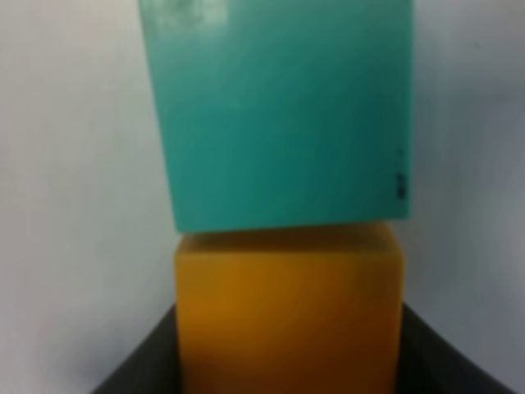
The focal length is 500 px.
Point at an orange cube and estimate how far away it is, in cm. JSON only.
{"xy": [290, 311], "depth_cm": 9.3}
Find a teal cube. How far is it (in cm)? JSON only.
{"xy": [283, 94], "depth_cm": 7.8}
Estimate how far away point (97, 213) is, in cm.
12.1
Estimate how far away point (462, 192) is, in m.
0.118
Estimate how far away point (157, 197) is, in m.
0.122
